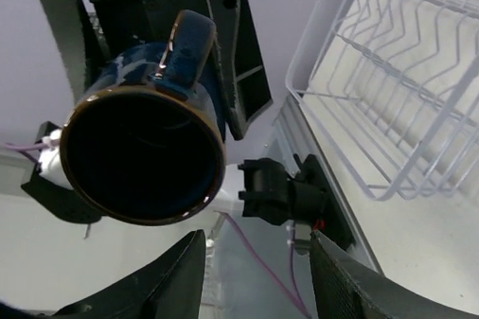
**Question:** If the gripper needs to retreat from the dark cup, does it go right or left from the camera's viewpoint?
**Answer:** right

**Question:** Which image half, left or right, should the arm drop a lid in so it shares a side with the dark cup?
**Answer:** left

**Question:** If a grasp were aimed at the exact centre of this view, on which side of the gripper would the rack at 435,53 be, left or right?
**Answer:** right

